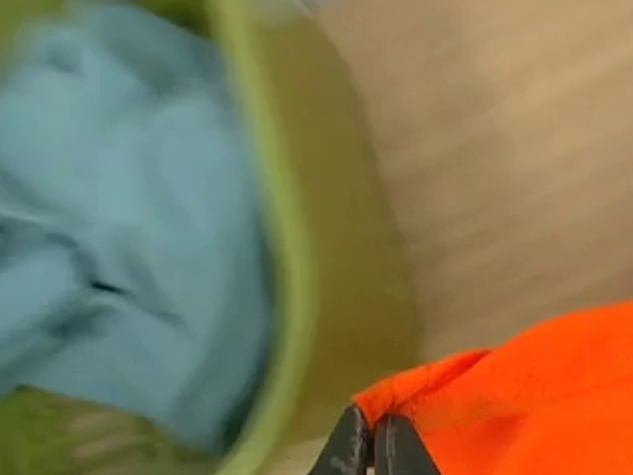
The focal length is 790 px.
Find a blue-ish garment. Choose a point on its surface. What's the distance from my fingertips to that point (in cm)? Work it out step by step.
Where the fingertips would meet: pixel (376, 429), depth ≈ 14.9 cm
Blue-ish garment: pixel (69, 249), depth ≈ 38.6 cm
Ahead = object depth − fingertip depth = 38.6 − 14.9 = 23.7 cm
Right of the fingertips ≈ -15.7 cm
Down from the fingertips ≈ -5.9 cm
Total distance = √(ahead² + right² + down²) = √(23.7² + (-15.7)² + (-5.9)²) = 29.0 cm
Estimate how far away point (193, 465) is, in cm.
41.7
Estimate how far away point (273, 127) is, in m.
0.236
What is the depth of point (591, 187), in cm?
37.7
